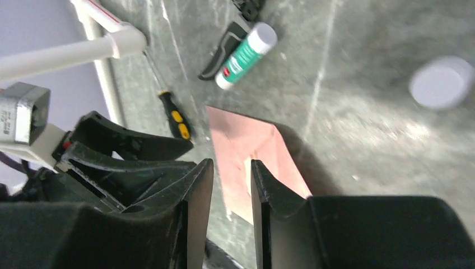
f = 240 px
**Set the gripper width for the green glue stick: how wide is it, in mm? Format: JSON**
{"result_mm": 19}

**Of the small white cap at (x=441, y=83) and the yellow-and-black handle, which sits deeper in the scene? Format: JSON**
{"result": "yellow-and-black handle"}

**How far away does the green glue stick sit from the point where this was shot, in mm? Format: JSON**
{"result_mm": 176}

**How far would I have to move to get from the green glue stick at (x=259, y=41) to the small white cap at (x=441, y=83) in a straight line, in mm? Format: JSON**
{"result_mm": 112}

